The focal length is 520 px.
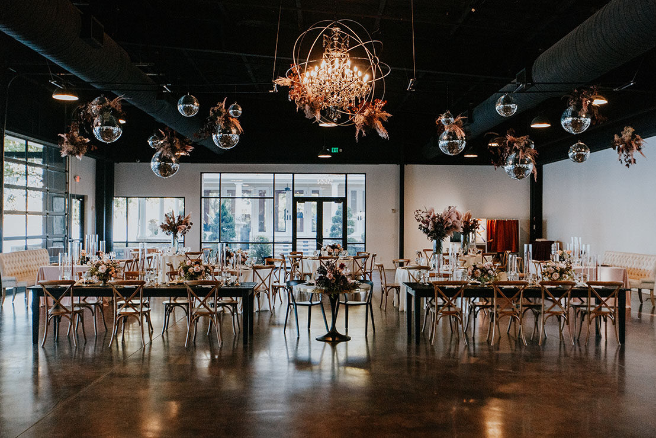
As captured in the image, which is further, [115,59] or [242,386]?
[115,59]

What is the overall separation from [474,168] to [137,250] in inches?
454

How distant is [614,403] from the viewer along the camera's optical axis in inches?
187

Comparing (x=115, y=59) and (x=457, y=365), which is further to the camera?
(x=115, y=59)

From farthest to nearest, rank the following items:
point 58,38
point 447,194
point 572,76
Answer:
point 447,194 > point 572,76 > point 58,38

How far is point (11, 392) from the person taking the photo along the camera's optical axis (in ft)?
16.3

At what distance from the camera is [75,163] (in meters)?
15.2

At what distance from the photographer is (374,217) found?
17.9 m

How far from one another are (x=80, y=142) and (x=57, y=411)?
7.52 metres

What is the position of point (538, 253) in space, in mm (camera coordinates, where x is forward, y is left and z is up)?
(16797, -6858, -1119)

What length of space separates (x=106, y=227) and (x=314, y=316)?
10785 mm

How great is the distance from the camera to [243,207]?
17859 millimetres

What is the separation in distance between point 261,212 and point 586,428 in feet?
47.6

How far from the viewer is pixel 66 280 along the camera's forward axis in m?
6.88

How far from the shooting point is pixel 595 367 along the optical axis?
19.5 feet

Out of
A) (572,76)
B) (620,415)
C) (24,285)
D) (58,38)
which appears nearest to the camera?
(620,415)

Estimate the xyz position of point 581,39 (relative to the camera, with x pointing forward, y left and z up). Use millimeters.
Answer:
(6391, -3145, 2224)

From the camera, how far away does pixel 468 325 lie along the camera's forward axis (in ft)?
26.3

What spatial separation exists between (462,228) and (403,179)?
6446mm

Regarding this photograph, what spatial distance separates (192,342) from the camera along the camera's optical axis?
7148 millimetres

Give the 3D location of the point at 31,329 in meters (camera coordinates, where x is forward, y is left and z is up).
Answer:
(7.97, 4.59, -1.70)

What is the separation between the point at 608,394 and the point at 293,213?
1347 cm
